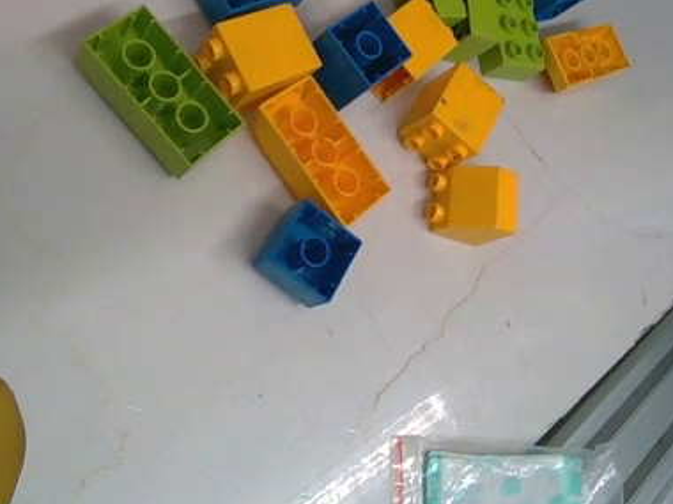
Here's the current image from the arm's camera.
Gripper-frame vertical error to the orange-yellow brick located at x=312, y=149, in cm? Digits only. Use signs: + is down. 5.8
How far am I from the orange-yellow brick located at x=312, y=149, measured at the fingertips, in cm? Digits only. 21.3
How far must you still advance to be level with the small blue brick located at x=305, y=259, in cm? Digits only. 16.8
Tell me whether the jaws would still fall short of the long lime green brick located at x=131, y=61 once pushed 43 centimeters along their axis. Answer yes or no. no
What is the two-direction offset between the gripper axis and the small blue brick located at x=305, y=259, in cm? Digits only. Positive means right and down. -2.3, 9.0
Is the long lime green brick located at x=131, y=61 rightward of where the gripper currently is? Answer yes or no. no
